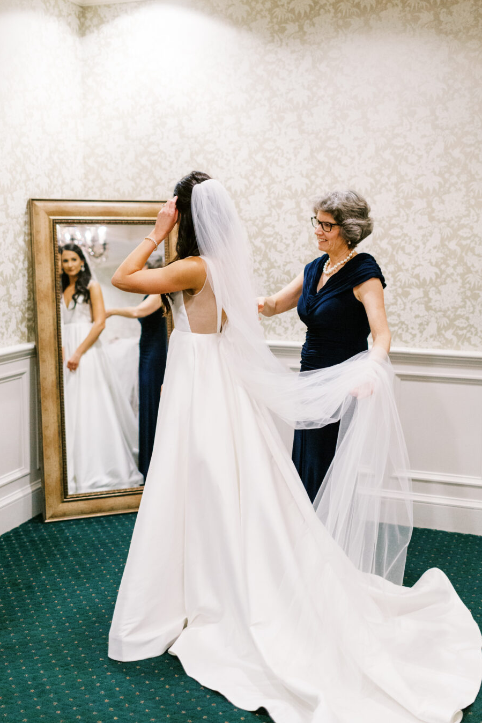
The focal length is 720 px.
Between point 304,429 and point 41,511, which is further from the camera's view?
point 41,511

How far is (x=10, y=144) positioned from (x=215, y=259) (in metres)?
1.77

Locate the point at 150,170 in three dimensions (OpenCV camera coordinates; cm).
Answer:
(-53, -112, 420)

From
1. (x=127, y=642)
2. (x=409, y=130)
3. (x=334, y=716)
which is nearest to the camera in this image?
(x=334, y=716)

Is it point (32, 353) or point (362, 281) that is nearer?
point (362, 281)

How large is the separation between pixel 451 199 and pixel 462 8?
93cm

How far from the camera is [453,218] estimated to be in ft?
12.1

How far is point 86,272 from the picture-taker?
3890mm

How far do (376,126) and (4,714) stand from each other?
3113 mm

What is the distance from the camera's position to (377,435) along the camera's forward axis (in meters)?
2.49

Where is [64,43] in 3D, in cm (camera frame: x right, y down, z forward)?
(-101, -182, 405)

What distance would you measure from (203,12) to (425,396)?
2.43 m

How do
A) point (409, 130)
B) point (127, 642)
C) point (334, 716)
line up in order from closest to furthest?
point (334, 716), point (127, 642), point (409, 130)

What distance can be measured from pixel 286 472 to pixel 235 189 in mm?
2016

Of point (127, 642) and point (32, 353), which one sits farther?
point (32, 353)

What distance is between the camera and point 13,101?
3.67m

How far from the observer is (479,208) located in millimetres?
3635

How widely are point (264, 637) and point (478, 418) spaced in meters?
1.92

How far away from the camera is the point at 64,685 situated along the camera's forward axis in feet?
7.96

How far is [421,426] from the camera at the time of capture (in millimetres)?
3867

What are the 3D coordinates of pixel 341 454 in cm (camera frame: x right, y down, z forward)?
(35, 32, 250)

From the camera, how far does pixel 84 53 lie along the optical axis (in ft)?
13.8

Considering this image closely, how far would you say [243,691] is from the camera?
2322mm
